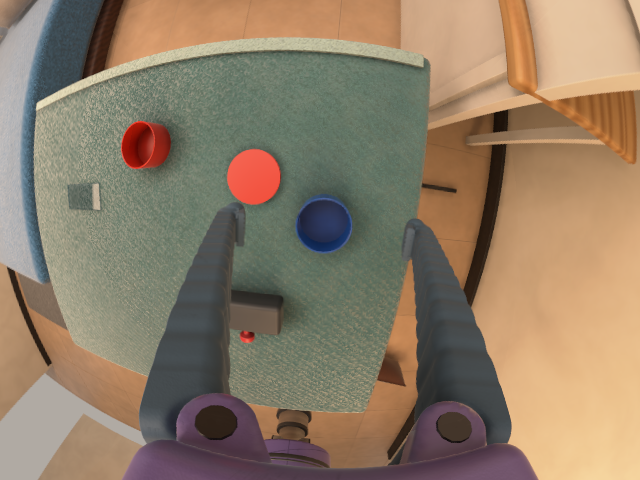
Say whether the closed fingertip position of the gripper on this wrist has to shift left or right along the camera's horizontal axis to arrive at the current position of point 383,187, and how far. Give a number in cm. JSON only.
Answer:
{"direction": "right", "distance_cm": 9.4}

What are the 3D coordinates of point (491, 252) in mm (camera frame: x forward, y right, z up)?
(1057, 852, -62)

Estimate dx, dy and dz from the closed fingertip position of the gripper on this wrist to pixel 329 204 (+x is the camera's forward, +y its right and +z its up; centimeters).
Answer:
(8.7, 0.9, 4.1)

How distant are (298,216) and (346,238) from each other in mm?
76

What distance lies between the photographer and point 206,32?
0.88m

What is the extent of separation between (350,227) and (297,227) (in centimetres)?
7.5

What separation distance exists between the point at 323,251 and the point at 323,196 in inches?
3.12

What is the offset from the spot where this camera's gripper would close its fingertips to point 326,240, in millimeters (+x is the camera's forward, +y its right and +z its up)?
(104, 5, -15)

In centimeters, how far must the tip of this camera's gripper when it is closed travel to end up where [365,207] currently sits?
11.8

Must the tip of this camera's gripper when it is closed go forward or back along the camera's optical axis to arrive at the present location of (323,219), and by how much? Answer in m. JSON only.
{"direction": "forward", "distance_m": 0.094}

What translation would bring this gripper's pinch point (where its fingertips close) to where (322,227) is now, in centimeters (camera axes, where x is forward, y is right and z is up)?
(9.8, -0.2, 0.6)

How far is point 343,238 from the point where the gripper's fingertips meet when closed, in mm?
83

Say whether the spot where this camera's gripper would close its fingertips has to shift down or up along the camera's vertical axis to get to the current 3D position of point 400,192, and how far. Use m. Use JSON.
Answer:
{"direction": "up", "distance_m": 0.062}

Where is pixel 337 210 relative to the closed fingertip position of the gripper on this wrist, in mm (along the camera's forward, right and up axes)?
(89, 21, 32)

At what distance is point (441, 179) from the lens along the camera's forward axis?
108.7 cm

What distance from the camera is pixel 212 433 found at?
37mm

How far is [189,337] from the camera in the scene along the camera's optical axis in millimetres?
71

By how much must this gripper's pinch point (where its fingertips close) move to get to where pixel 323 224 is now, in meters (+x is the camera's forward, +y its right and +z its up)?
(0.096, 0.000, 0.010)

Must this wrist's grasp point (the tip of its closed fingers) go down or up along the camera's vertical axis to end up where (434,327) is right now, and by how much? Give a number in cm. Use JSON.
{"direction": "down", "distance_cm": 5.1}

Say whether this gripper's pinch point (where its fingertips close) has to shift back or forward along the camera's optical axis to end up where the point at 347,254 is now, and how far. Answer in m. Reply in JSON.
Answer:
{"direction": "forward", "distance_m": 0.113}
